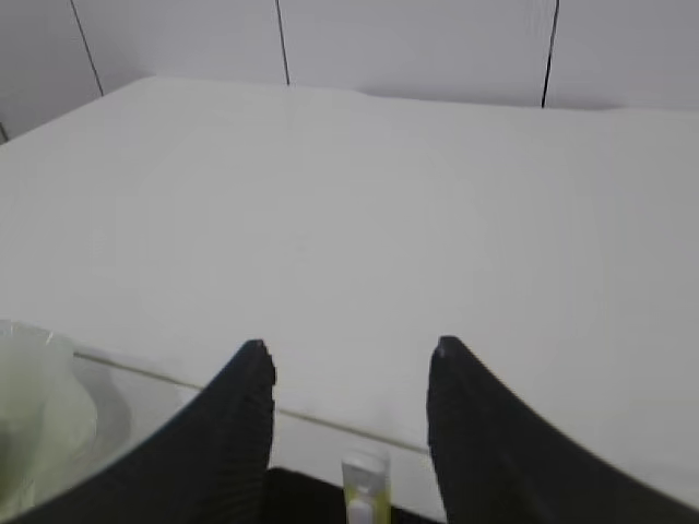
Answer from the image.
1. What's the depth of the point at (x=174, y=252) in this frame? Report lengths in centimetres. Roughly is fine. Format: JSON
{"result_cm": 51}
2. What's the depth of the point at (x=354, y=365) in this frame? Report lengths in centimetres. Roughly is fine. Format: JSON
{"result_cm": 38}
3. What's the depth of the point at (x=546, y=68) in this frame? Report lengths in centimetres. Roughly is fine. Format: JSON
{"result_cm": 76}
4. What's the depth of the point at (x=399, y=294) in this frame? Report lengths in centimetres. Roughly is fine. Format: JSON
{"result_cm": 44}
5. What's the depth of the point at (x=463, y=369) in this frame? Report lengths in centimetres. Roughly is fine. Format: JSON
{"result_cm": 10}
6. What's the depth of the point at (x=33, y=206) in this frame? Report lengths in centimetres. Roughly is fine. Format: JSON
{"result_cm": 61}
